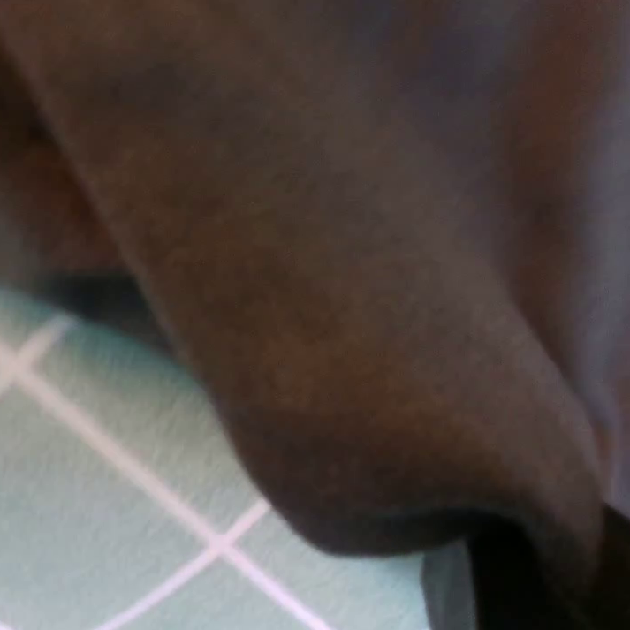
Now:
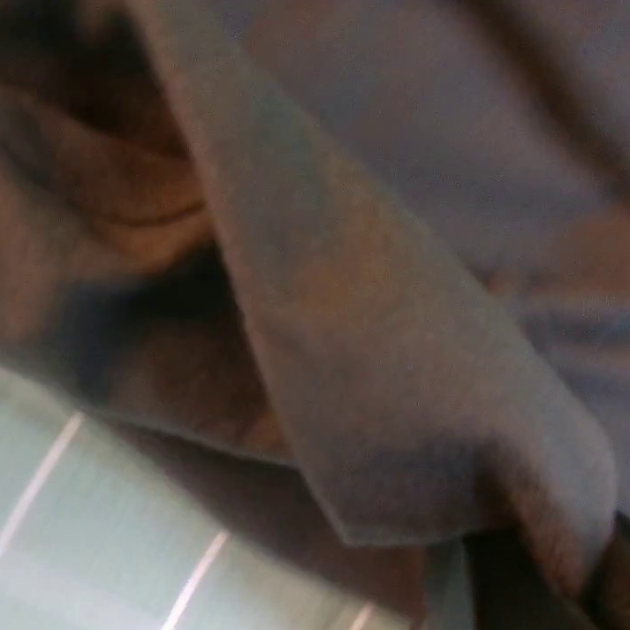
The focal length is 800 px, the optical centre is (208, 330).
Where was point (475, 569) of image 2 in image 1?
on the gripper
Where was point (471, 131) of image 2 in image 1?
out of view
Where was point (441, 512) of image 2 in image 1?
on the gripper
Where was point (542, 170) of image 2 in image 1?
out of view
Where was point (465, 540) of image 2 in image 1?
on the gripper
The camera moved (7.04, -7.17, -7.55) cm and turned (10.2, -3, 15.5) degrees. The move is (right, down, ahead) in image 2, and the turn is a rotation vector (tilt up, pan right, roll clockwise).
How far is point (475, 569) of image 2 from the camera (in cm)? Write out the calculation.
Match in image 1: it moves with the camera, so can't triangulate
Depth by eye ≈ 8.9 cm
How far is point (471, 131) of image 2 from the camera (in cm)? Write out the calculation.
Match in image 1: out of view, so can't triangulate
Depth by eye ≈ 18.8 cm
